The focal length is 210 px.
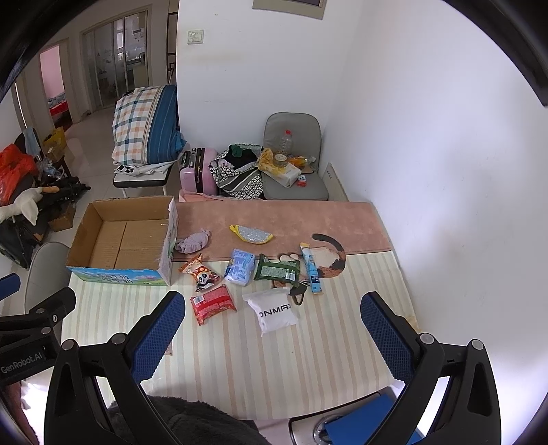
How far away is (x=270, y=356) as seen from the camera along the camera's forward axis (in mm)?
467

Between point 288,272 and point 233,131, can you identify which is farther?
point 233,131

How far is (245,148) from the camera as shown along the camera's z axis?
1.35 m

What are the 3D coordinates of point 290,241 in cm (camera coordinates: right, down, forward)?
(6.0, 2.9, 68.3)

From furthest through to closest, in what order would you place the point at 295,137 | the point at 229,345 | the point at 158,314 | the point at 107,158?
the point at 107,158, the point at 295,137, the point at 229,345, the point at 158,314

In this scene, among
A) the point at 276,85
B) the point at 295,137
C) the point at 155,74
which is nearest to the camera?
the point at 276,85

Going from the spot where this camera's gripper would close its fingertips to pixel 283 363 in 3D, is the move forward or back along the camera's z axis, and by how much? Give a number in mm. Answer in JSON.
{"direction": "forward", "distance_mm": 331}

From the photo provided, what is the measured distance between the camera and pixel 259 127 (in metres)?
1.26

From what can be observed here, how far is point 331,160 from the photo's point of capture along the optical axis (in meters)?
1.25

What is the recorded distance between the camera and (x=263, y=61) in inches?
35.06

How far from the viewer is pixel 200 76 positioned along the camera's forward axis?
91.4cm

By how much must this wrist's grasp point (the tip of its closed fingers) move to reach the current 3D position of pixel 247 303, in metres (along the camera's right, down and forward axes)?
(-0.068, 0.154, 0.415)

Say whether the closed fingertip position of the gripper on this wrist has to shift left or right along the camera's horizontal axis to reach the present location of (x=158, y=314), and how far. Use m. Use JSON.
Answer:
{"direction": "left", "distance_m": 0.054}

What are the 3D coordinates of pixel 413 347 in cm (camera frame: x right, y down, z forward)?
(5.7, 4.7, 6.1)

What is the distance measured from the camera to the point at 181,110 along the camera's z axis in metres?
1.07

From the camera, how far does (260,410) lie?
1.233ft

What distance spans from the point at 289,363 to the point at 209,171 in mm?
1075

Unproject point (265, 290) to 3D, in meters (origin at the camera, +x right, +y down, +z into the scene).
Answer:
(-0.019, 0.161, 0.575)

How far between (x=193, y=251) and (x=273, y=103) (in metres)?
1.03

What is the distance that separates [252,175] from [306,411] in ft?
4.04

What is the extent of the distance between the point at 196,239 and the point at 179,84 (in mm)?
1001

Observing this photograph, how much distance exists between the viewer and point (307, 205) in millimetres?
789

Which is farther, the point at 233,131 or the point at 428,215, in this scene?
the point at 233,131

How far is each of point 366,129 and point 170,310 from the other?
1.03 meters

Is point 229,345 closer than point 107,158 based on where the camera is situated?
Yes

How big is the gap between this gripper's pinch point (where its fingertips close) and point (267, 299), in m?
0.40

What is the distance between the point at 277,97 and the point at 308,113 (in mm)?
230
